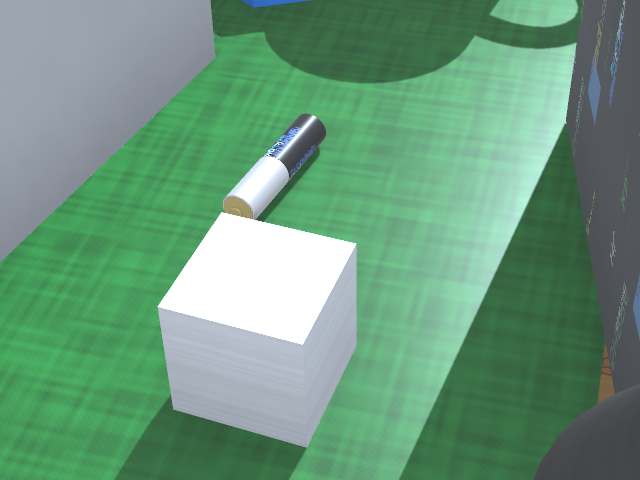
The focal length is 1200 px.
Query: Could you check if the block located at (260,327) is closer to the camera than 20 cm?
1: No 2: Yes
Result: 1
Query: The battery located at (275,168) is how far from the camera?
1: 34 cm 2: 18 cm
Result: 1
Query: Depth to pixel (10,146), please.
1: 22 cm 2: 64 cm 3: 32 cm 4: 45 cm
Result: 3
Query: Pixel (297,201) or pixel (236,381), which one's closer?
1: pixel (297,201) 2: pixel (236,381)
Result: 2
Query: Work out how far pixel (191,471) is from the camera's viewpoint.
1: 14 cm 2: 27 cm
Result: 2
Query: Between pixel (274,390) and the battery located at (275,168), how far is it?
1: 5 cm 2: 9 cm 3: 3 cm
Result: 2
Query: Tell me the distance between the camera and pixel (285,432).
1: 45 cm 2: 28 cm
Result: 2
